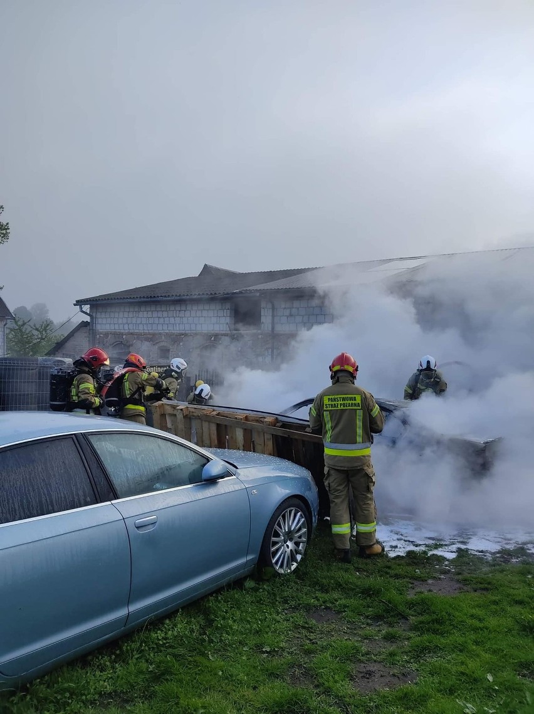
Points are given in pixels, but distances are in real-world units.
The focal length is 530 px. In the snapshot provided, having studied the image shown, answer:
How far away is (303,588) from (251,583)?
434 millimetres

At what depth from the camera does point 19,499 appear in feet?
8.60

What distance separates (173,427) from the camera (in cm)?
692

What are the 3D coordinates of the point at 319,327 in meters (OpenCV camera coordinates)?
(1.50, -0.83, 14.98)

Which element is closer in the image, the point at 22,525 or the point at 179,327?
the point at 22,525

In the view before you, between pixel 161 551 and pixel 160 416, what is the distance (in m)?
4.21

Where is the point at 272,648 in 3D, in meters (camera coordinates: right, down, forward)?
(0.03, 1.81, 3.29)

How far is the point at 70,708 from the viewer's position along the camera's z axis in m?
2.63

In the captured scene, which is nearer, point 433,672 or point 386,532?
point 433,672

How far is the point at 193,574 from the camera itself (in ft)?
11.4

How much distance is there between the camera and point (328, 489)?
16.9ft

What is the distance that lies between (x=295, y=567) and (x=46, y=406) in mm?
6642

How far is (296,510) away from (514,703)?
213 cm

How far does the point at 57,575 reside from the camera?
260cm

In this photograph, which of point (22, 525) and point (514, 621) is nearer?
point (22, 525)

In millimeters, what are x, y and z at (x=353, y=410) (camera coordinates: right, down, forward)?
(818, 502, 4988)

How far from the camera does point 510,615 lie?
3699 mm

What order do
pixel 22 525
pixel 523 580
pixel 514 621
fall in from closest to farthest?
pixel 22 525 < pixel 514 621 < pixel 523 580

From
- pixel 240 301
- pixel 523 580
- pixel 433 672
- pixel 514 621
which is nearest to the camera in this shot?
pixel 433 672

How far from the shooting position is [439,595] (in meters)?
4.08

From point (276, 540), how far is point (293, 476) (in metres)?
0.58

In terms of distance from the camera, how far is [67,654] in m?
2.70

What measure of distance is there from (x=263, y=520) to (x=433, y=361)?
5913 millimetres
